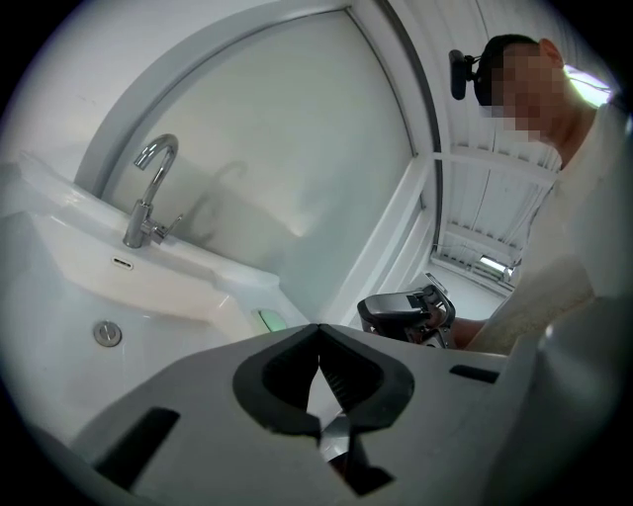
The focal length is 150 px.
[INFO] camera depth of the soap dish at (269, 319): 38 cm
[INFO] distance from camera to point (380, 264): 128 cm
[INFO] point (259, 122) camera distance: 45 cm
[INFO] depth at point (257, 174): 54 cm
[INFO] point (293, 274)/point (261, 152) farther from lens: point (293, 274)
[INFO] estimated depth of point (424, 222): 202 cm
